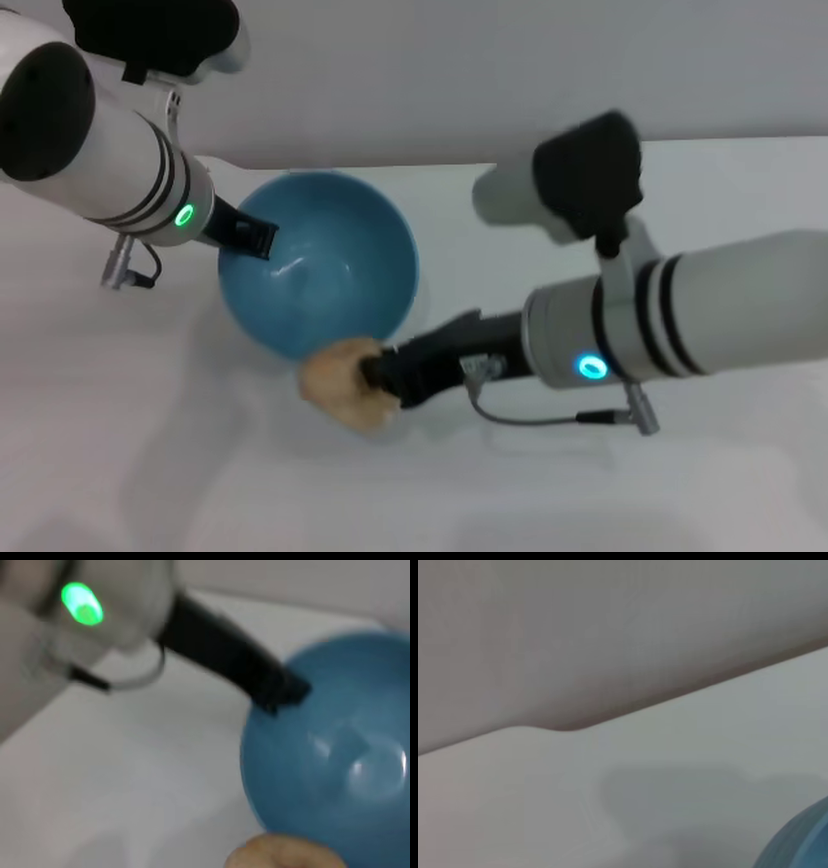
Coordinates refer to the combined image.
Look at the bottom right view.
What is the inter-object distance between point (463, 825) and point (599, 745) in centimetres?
11.0

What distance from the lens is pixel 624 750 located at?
0.343 m

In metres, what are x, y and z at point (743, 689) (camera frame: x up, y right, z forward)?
(0.019, 0.092, 0.363)

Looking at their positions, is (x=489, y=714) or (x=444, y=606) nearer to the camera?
(x=444, y=606)

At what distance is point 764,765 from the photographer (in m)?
0.326

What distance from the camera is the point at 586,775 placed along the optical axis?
1.095 ft

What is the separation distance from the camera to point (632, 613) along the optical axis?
32.8 cm

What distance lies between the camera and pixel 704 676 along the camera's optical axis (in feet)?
1.389

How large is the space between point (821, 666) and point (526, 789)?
0.242 meters

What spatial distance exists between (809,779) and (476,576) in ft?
0.799

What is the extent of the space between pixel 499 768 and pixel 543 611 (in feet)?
0.396

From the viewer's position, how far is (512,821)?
32.0 cm

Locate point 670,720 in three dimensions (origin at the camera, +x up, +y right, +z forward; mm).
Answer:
(-5, 36, 353)

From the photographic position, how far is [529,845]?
0.309 metres

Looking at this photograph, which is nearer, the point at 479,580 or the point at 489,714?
the point at 479,580

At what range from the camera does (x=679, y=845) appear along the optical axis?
30.0 cm
